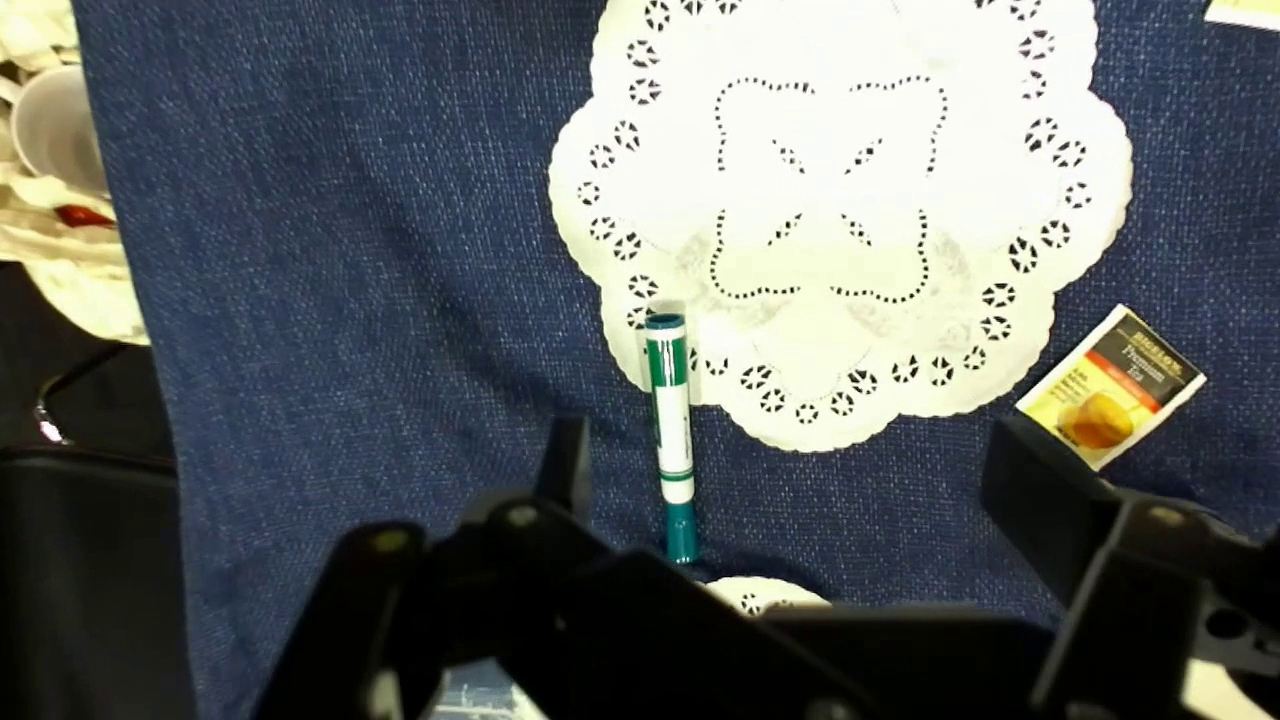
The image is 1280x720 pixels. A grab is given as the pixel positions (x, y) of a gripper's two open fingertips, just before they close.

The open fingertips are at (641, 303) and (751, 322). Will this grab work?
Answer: No

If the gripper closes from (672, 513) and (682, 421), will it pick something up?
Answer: No

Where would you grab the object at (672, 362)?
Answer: [[637, 443], [711, 441]]

